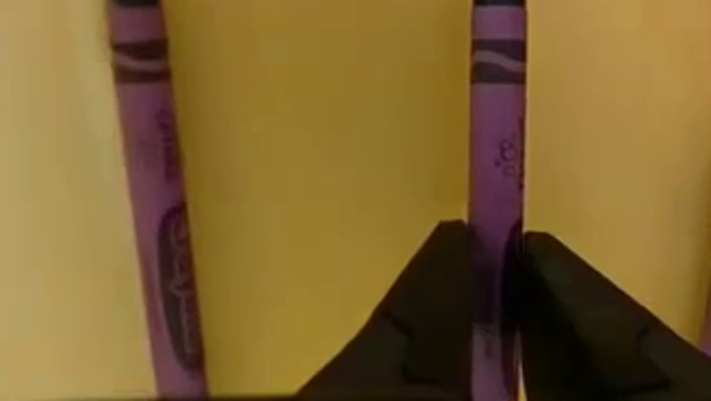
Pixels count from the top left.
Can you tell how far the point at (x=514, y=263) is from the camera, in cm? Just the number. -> 9.8
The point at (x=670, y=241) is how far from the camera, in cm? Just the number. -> 12.3
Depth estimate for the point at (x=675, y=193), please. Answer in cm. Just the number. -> 12.1
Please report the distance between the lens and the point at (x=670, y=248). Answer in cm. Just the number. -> 12.3
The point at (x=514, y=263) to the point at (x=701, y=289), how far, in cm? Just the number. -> 5.0
